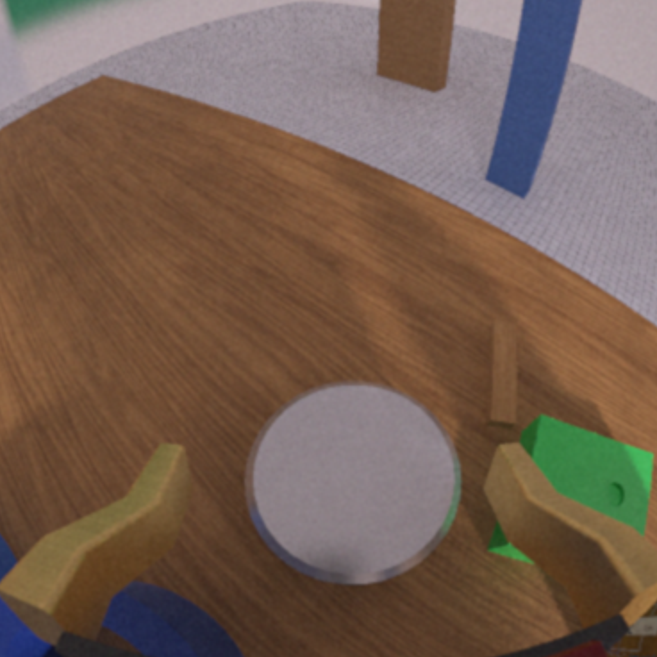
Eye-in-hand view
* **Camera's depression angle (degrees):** 55
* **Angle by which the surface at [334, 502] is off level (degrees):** 0
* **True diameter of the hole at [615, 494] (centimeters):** 1.2
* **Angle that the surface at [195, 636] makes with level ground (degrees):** 90
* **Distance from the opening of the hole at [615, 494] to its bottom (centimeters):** 0.4
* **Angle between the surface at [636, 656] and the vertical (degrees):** 0
